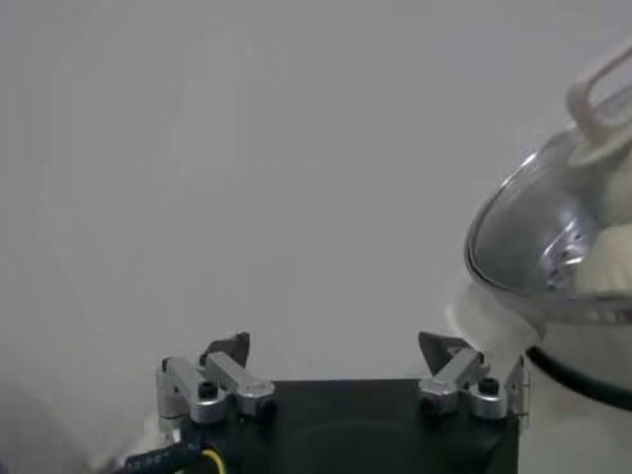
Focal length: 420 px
Question: So how far away from us is the point at <292, 72> in this picture in centimeters?
Answer: 56.3 cm

Question: Of the point at <398, 79> and the point at <197, 291>, which has the smaller depth?
Answer: the point at <398, 79>

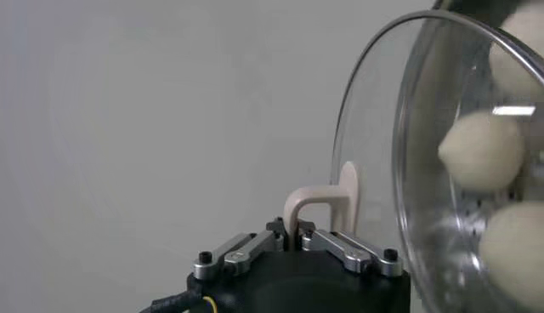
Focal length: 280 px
Question: So how far away from us is the point at <98, 177> in this picture in centimeters?
Answer: 59.6 cm

Question: Of the point at <183, 109> and the point at <490, 132>, which has the smaller depth?
Answer: the point at <490, 132>

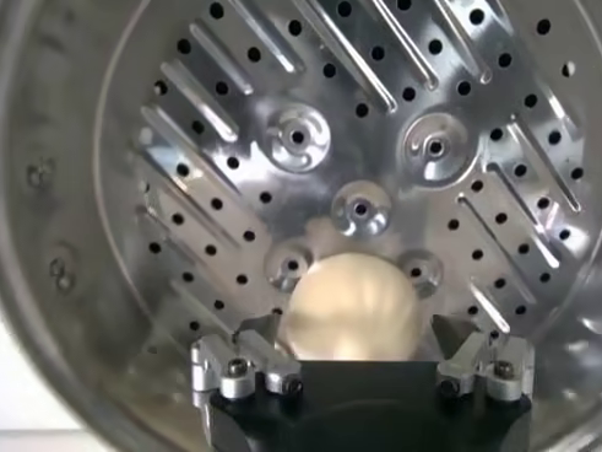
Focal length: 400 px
Question: So how far away from us is the point at <334, 188> in this picture in centimeters?
Answer: 21.6 cm

Question: Of the point at <553, 296> and the point at <150, 434>, which has the smaller depth?
Answer: the point at <150, 434>

